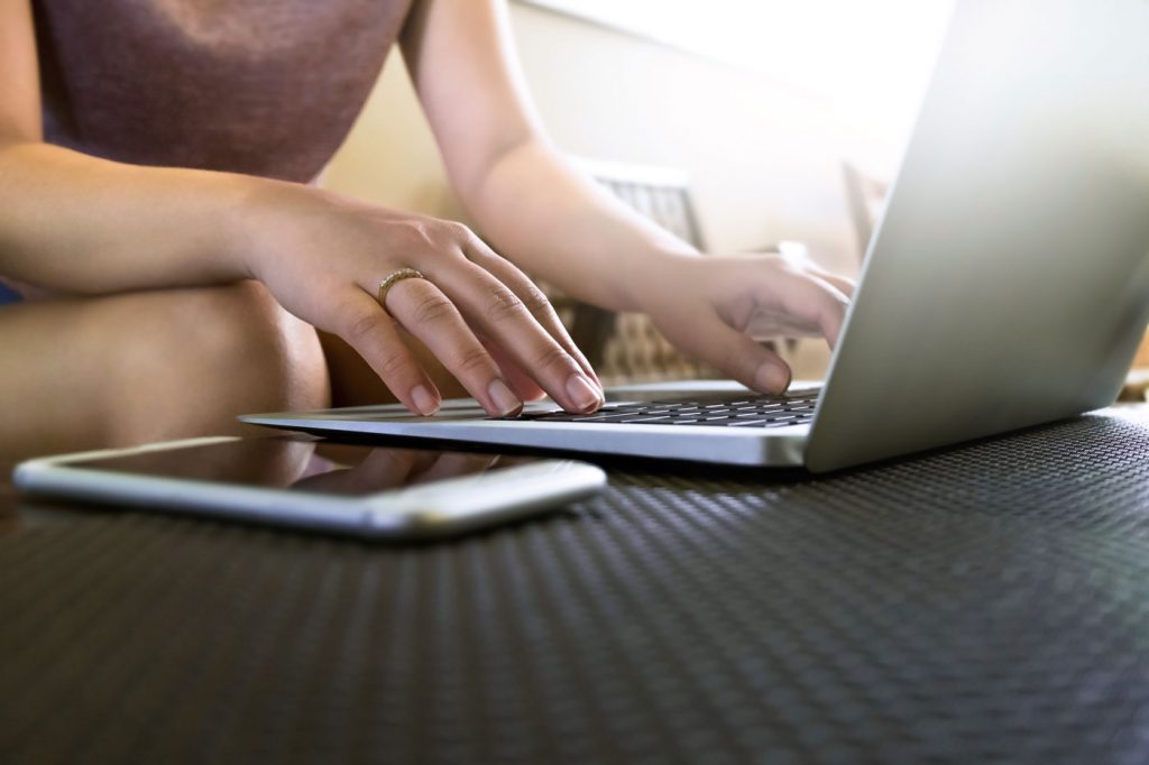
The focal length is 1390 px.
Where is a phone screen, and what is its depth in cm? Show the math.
Position in the image: (303, 467)
Endpoints: (69, 463), (534, 460)
Size in pixels = √((534 - 69)² + (463 - 460)²) = 465 px
True size ≈ 12.0 cm
Depth = focal length · true size / size in pixels = 1390 · 12.0 / 465 = 35.9 cm
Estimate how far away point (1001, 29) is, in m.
0.370
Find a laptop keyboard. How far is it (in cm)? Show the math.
Position in the image: (700, 412)
Endpoints: (509, 418), (812, 409)
Size in pixels = √((812 - 509)² + (418 - 409)²) = 303 px
True size ≈ 9.7 cm
Depth = focal length · true size / size in pixels = 1390 · 9.7 / 303 = 44.5 cm
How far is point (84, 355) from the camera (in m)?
0.498
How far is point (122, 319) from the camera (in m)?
0.497
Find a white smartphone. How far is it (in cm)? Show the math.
Position in the image: (316, 486)
Endpoints: (12, 477), (596, 490)
Size in pixels = √((596 - 12)² + (490 - 477)²) = 584 px
True size ≈ 14.2 cm
Depth = focal length · true size / size in pixels = 1390 · 14.2 / 584 = 33.8 cm
